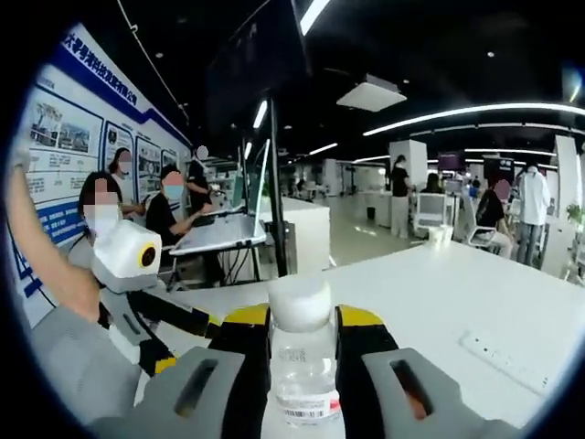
How far are the spot at pixel x=442, y=331 and the spot at pixel x=353, y=102 from each other?
Options: 6.6 feet | 11.7 feet
-> 11.7 feet
How far away from the viewer does the spot at pixel x=466, y=187 sit?
Options: 14.6 feet | 7.5 feet | 28.6 feet
-> 7.5 feet
depth from camera for the spot at pixel x=353, y=102
Options: 9.4 feet | 13.2 feet | 18.5 feet
-> 9.4 feet
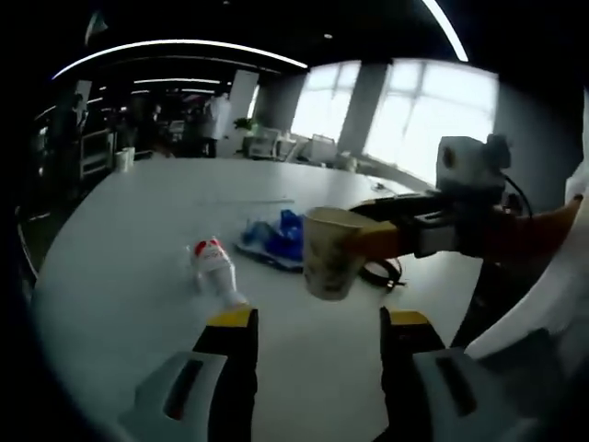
How far are the spot at pixel x=254, y=175 and the spot at pixel x=456, y=233 from each other?
Options: 1.6 feet | 2.6 feet | 0.6 feet | 1.0 feet
-> 2.6 feet
How far away from the viewer does the spot at pixel x=456, y=233 sit?
Options: 0.1 feet | 0.2 feet | 0.9 feet | 0.4 feet
-> 0.4 feet
depth from camera for the spot at pixel x=294, y=80
Options: 26.1 feet | 13.1 feet
-> 13.1 feet
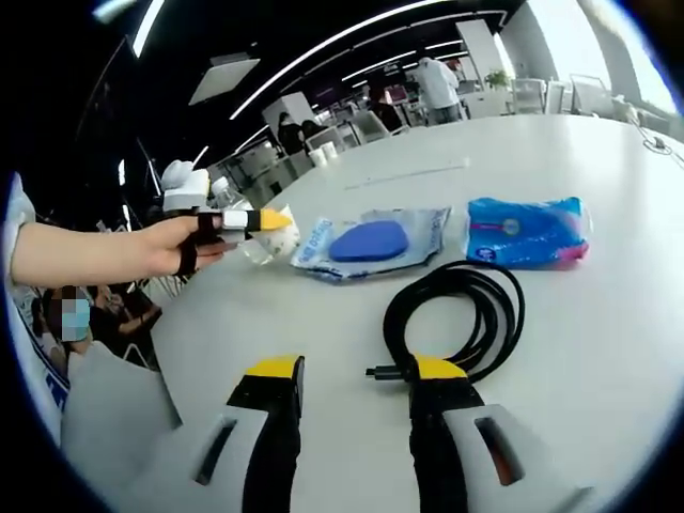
How far are the spot at pixel x=394, y=204 and the spot at pixel x=251, y=336 from each other?
Options: 1.0 feet | 0.5 feet | 0.3 feet | 0.7 feet
-> 1.0 feet
How far away from the viewer does the spot at pixel x=462, y=105 sit?
Options: 1.4 feet | 2.4 feet | 4.0 feet | 6.8 feet
-> 6.8 feet
depth from camera for the spot at pixel x=394, y=204
Options: 0.7 feet | 1.2 feet | 0.2 feet | 0.4 feet
-> 1.2 feet
